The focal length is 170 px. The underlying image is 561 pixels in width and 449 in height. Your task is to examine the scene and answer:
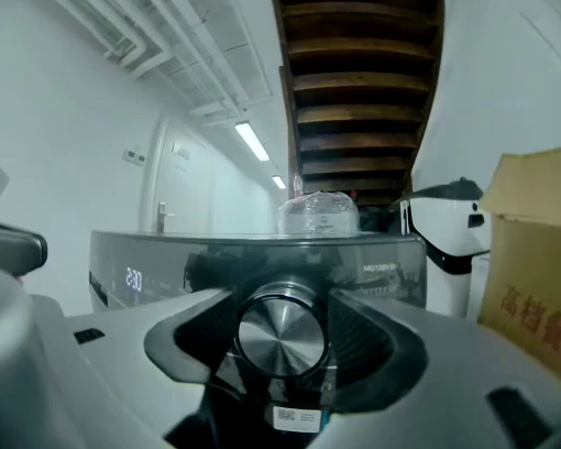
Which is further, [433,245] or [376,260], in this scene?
[433,245]

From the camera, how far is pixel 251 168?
142.77 inches

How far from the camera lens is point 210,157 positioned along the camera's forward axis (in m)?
2.237

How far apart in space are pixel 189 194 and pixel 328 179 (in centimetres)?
169.2

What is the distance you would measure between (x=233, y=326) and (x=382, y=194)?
2.235 meters

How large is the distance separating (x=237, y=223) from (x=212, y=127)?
1.726 m

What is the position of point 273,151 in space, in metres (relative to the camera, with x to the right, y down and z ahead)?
(-0.145, -1.473, 3.145)

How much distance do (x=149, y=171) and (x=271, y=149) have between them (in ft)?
7.487

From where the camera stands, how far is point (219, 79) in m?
1.248

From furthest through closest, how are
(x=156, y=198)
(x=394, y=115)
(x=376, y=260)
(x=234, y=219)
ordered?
1. (x=234, y=219)
2. (x=156, y=198)
3. (x=394, y=115)
4. (x=376, y=260)

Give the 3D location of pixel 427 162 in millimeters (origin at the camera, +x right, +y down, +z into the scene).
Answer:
(1498, -601, 1284)

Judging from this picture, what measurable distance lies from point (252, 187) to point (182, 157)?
2.102 meters

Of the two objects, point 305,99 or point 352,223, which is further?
point 305,99

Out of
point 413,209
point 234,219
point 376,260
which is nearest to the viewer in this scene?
point 376,260

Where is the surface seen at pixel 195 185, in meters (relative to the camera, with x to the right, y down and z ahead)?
(-1.106, -0.493, 1.968)

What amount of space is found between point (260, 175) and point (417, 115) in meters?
3.504

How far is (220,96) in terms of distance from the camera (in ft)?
5.007

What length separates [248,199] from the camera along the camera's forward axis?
3521 millimetres

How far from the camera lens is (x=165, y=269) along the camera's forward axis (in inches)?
5.50

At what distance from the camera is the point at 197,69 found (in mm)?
1173

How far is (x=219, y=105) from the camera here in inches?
62.78

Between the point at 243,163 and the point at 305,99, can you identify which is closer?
the point at 305,99

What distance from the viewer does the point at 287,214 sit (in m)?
1.034
